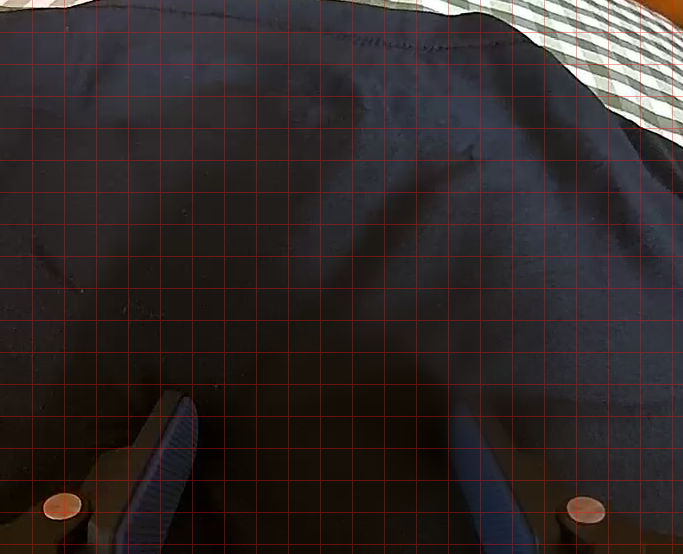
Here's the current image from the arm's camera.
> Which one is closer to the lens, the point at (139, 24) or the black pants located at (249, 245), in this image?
the black pants located at (249, 245)
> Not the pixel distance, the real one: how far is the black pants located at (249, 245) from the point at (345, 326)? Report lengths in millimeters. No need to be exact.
34 mm
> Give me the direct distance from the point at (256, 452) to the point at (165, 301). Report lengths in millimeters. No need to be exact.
43 mm
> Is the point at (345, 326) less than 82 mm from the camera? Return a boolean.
false
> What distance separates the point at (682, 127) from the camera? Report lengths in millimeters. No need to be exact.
262 mm
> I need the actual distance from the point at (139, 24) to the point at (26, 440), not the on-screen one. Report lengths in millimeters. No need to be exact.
148 mm
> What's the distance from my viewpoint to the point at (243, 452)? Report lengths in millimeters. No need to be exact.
112 mm
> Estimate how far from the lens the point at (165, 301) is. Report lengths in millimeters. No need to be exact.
126 mm
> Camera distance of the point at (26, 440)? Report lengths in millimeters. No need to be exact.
100 mm
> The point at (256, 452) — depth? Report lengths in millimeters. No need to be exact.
113 mm
